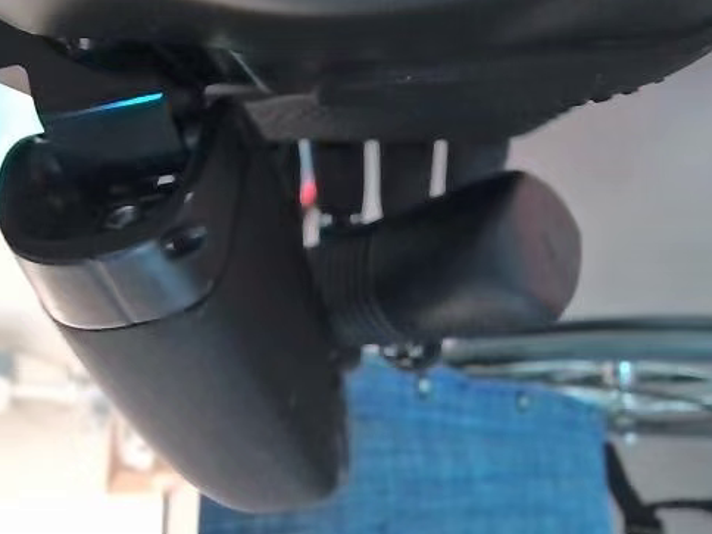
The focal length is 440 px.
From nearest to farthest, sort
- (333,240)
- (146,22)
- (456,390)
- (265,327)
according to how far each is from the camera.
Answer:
1. (146,22)
2. (265,327)
3. (333,240)
4. (456,390)

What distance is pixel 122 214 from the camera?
0.06 meters

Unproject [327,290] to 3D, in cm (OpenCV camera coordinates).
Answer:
(-0.7, 0.5, 10.0)

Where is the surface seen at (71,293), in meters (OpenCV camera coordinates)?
(-0.039, 0.004, 0.061)

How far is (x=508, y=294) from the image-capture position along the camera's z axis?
0.290ft

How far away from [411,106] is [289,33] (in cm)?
2.4

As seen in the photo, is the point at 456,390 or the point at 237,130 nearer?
the point at 237,130

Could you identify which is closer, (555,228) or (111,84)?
(111,84)

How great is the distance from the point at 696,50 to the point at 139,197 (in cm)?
8.2

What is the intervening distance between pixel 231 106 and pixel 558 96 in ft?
0.16

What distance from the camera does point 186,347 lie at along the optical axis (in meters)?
0.07

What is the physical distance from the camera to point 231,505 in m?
0.10

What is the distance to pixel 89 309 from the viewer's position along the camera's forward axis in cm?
6.3

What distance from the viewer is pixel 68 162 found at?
62 millimetres

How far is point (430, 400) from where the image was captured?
0.24 metres

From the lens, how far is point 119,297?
2.41 inches

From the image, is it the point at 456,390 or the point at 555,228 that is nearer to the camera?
the point at 555,228

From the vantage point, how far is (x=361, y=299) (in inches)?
3.86

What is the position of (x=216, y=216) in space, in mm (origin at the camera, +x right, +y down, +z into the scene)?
(-20, -7, 63)

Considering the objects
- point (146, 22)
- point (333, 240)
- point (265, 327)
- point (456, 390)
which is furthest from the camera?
point (456, 390)

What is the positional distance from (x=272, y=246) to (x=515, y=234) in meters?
0.05

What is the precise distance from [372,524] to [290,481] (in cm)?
12.4
